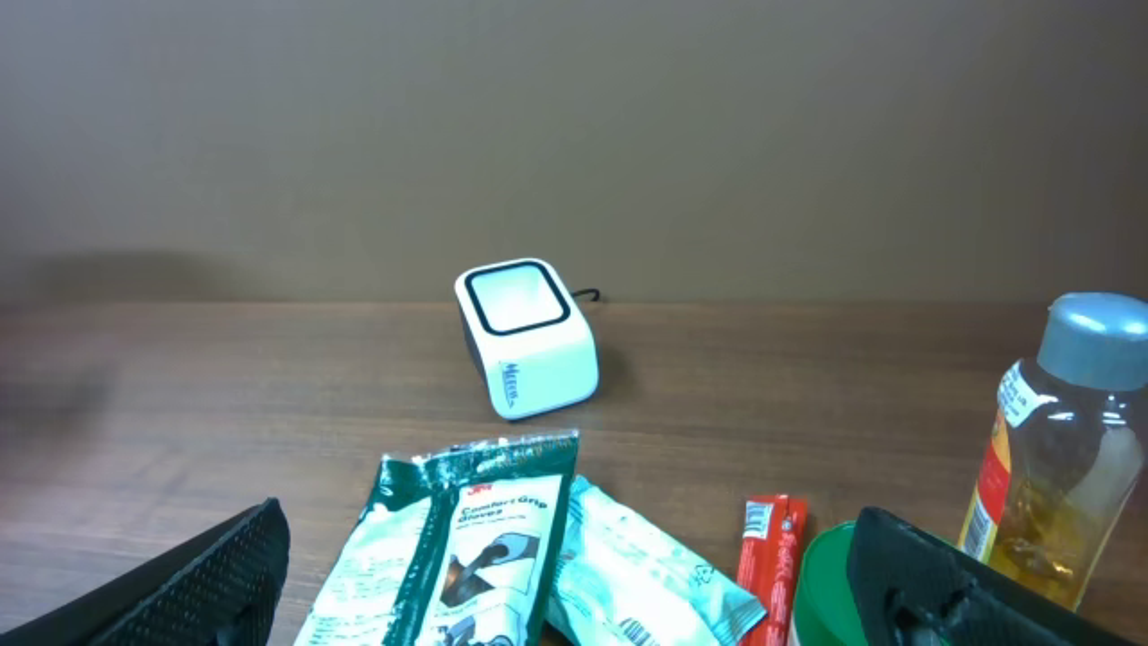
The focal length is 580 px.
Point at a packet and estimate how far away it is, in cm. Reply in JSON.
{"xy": [440, 576], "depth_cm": 28.6}
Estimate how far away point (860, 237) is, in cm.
56.7
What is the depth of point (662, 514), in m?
0.350
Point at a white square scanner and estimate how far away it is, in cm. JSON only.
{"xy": [524, 322], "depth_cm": 45.5}
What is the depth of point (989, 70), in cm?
48.7
